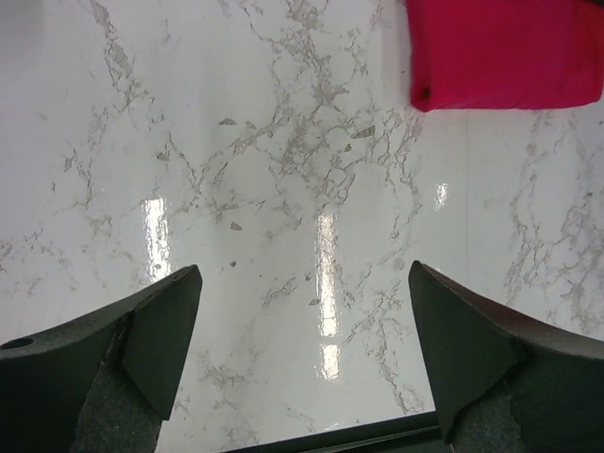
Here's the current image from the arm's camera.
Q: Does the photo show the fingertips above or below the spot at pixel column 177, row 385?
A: above
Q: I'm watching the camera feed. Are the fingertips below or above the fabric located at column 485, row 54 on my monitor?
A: below
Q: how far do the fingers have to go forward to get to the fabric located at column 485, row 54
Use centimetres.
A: 24.8
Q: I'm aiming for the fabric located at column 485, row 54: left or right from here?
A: right
